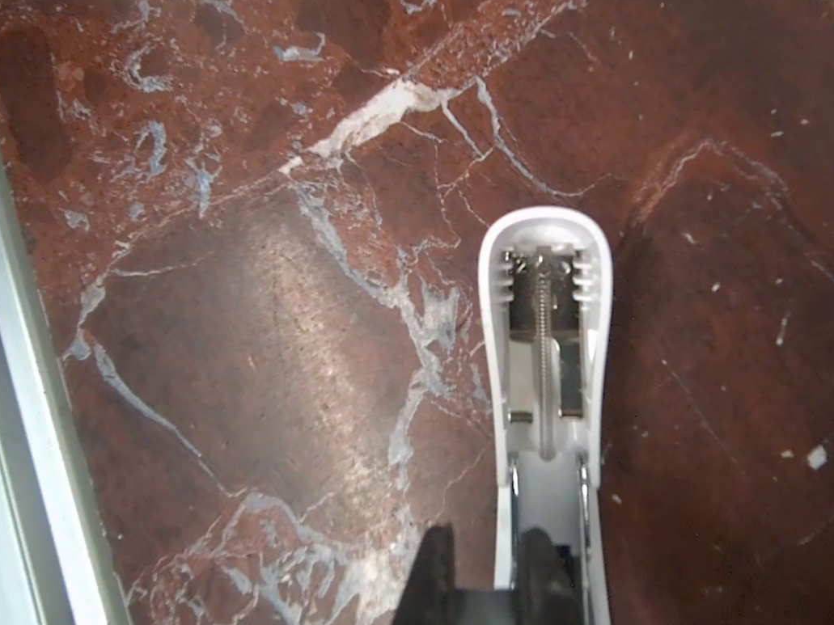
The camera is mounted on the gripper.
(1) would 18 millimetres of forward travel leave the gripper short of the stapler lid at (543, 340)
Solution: yes
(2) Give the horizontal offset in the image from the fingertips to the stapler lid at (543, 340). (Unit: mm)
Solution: My estimate is 16 millimetres to the right.
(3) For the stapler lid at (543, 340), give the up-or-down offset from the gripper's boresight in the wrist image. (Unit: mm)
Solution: Shift 13 millimetres up to line up.
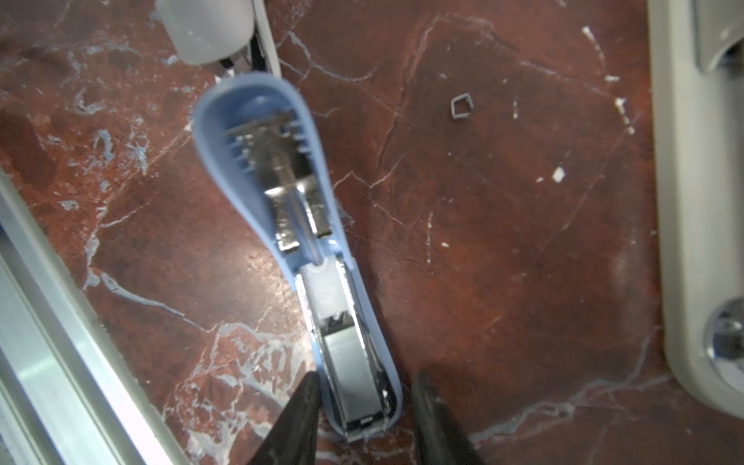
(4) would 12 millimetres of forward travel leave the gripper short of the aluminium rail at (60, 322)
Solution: yes
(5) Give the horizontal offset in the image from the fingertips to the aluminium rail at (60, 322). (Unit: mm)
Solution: My estimate is 135 millimetres to the left.
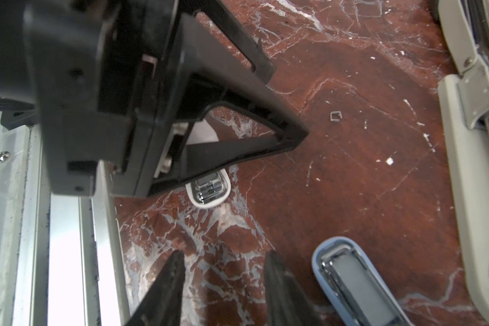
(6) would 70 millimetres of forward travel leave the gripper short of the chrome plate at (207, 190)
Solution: no
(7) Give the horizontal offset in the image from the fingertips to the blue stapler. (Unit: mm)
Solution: My estimate is 63 millimetres to the right.
